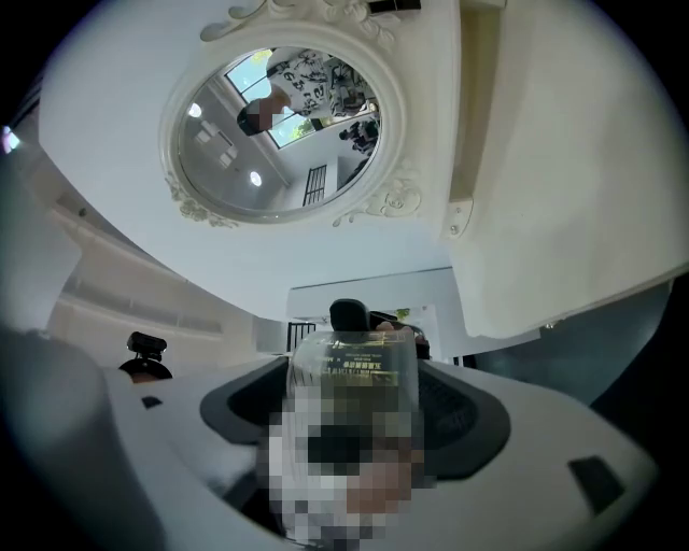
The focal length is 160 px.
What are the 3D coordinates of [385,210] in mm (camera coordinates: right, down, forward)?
(128, -215, 493)

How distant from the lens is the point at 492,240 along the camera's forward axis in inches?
11.69

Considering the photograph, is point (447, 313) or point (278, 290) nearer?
point (447, 313)

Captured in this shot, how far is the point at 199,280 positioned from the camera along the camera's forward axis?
1.144 m

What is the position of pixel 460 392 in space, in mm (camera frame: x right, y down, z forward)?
(42, 42, 45)

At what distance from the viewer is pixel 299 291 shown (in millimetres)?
1347

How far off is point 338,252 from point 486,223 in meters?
0.600

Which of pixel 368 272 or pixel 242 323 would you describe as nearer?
pixel 368 272

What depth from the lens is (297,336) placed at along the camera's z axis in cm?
364.5

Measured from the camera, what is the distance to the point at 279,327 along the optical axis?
4.031m

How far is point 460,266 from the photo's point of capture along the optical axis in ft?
1.669

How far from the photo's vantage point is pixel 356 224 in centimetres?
58.1

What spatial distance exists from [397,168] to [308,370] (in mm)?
454

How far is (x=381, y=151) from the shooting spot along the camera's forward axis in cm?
31.0

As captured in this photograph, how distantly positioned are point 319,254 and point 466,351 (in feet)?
3.425

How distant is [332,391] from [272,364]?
32 mm

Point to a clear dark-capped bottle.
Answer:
[354, 371]

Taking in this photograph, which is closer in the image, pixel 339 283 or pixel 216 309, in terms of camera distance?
pixel 339 283
